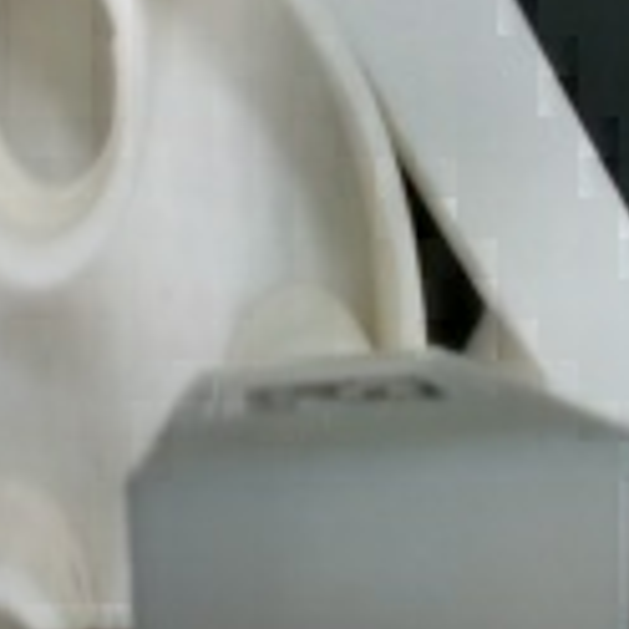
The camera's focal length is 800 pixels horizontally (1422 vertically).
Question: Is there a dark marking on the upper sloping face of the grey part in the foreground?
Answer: Yes, there is.

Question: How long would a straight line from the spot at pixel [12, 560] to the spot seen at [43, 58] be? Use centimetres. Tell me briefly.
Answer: Close to 5.0 cm.

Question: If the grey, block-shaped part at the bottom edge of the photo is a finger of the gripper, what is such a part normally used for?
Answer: It is normally used for grasping and holding objects.

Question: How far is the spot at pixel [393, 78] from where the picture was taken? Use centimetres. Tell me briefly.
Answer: Around 12.4 cm.

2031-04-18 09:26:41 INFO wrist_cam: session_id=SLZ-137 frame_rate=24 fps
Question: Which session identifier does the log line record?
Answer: SLZ-137

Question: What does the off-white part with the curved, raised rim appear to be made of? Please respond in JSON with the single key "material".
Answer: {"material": "plastic"}

